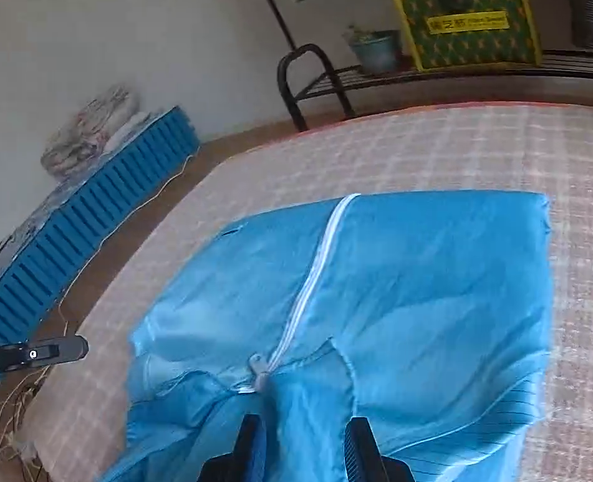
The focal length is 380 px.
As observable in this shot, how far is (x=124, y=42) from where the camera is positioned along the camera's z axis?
181.5cm

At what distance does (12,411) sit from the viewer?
96.1 cm

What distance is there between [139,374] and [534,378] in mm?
293

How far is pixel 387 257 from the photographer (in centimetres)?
24.0

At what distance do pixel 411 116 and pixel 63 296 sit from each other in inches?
60.98

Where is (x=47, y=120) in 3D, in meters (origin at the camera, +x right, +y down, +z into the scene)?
(-1.667, -0.923, 2.121)

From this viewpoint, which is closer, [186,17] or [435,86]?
[435,86]

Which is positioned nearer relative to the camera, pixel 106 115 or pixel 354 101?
pixel 354 101

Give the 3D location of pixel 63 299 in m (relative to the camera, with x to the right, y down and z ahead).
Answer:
(-1.011, 0.205, 1.418)

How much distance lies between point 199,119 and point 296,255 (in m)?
1.990

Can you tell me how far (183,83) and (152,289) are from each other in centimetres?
176.9

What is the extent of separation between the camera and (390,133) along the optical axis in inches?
19.72

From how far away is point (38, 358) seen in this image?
0.211m

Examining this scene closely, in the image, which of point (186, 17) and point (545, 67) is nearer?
point (545, 67)

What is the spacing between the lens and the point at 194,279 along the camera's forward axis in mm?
350

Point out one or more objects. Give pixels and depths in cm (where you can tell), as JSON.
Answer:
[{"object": "blue slatted panel", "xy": [96, 216], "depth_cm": 165.4}, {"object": "plant pot", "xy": [374, 48], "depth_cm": 97.4}, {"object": "yellow-green box", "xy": [471, 17]}]

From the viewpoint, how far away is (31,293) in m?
1.359

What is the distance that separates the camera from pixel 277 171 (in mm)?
573
